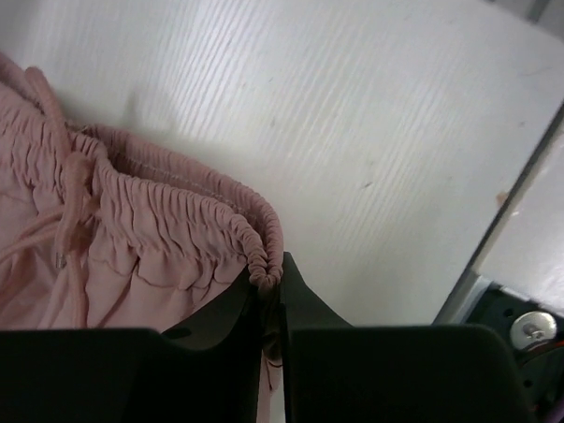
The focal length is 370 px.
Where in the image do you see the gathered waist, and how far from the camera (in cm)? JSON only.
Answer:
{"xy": [128, 238], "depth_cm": 18.9}

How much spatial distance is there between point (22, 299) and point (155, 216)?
107 mm

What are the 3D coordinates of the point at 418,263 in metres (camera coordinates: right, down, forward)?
(0.086, 0.033, 0.231)

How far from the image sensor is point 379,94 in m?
0.207

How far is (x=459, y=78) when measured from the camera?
20.5 cm

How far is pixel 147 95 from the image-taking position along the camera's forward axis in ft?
0.680

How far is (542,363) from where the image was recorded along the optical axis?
0.103ft

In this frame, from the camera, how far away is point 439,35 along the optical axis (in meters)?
0.200

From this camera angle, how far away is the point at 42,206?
0.197 meters

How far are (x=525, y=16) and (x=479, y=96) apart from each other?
5.9 centimetres

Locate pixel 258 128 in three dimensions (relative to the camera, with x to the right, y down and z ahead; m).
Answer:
(-0.013, -0.047, 0.211)

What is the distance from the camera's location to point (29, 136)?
185 mm

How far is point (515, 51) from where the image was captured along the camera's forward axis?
7.93 inches

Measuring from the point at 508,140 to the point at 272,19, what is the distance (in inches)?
5.98

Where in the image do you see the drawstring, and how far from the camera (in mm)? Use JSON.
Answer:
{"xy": [73, 187], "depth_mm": 181}

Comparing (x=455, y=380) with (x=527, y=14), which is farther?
(x=527, y=14)

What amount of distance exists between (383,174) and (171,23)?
0.476 ft

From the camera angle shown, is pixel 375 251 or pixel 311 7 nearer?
pixel 311 7
